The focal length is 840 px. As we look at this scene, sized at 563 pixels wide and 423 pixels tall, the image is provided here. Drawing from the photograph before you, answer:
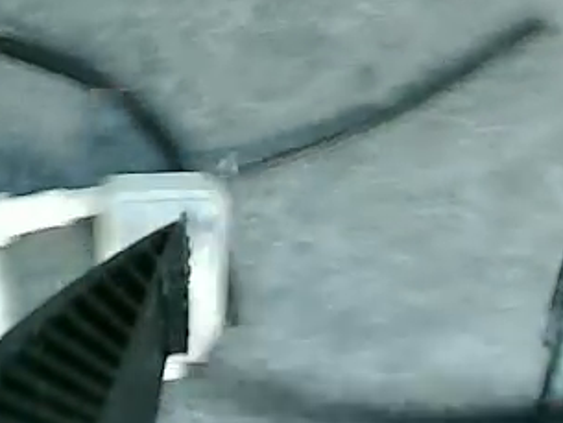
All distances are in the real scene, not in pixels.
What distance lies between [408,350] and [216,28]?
103 millimetres

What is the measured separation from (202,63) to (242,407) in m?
0.10

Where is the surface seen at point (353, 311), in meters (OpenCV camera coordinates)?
(0.019, 0.027, 0.236)

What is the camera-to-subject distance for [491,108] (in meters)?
0.23

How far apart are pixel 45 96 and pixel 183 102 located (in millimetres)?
44

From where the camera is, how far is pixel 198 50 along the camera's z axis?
0.24m

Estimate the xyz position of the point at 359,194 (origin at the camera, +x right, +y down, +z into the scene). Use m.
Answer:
(0.021, -0.005, 0.233)

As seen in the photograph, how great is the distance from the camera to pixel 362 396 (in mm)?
237

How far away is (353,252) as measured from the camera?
0.23 metres

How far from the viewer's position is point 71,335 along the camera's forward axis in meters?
0.10

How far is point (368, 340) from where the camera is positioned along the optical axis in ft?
0.77

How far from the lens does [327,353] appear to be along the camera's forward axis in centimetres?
23.7

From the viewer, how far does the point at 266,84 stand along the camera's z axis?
23.5cm

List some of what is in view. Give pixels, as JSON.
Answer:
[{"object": "black cable", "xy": [384, 106]}]
